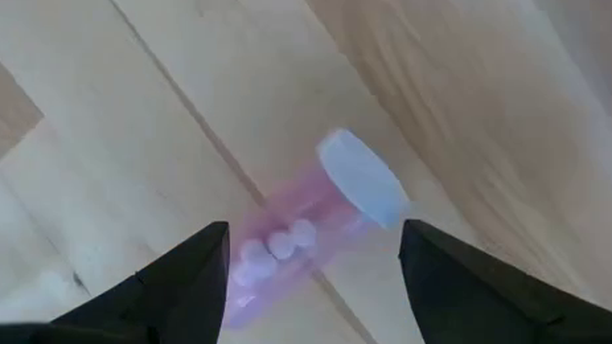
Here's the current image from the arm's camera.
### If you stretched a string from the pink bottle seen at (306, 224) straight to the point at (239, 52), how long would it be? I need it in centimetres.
approximately 5.3cm

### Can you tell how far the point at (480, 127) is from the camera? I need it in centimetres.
approximately 11.3cm

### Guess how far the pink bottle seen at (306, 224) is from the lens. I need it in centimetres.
approximately 12.8cm

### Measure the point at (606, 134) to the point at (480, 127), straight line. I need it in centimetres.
approximately 2.9cm

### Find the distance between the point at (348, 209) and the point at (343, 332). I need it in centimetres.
approximately 4.2cm

